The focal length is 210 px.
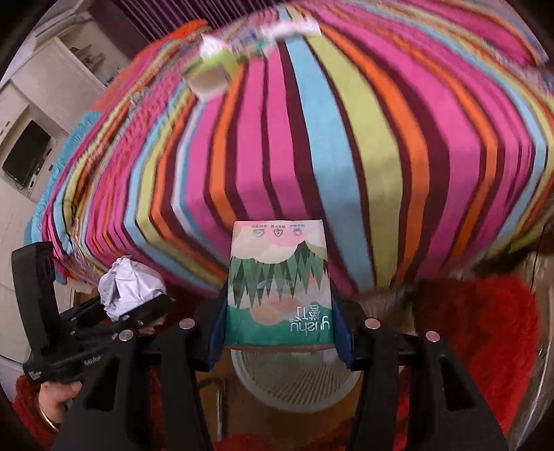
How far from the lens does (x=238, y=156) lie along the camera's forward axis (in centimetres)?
18.7

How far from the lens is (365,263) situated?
0.828ft

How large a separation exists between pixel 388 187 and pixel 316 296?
0.107 metres

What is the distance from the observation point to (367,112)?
15.1 cm

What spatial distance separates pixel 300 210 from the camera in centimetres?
17.8

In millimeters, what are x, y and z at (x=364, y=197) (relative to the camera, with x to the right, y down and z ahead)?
(68, -25, 160)

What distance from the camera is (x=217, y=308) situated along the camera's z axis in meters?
0.088

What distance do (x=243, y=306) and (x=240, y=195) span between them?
11.0 centimetres

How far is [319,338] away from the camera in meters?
0.086

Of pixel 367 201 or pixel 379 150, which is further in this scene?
pixel 367 201

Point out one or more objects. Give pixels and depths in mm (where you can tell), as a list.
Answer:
- red shaggy rug (484, 329)
- green tissue pack (280, 283): 100 mm
- paper ball (130, 288): 158 mm
- striped cover (346, 138): 153 mm
- small cardboard box (211, 76): 238 mm

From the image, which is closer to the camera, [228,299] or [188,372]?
[188,372]

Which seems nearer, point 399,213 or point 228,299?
point 228,299

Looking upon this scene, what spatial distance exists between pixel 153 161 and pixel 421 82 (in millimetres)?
349

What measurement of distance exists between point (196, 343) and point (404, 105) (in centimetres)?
21.9

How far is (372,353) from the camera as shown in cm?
6.0

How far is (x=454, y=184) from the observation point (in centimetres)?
13.2

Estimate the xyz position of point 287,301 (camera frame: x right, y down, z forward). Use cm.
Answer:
(0.4, 3.4, 9.5)
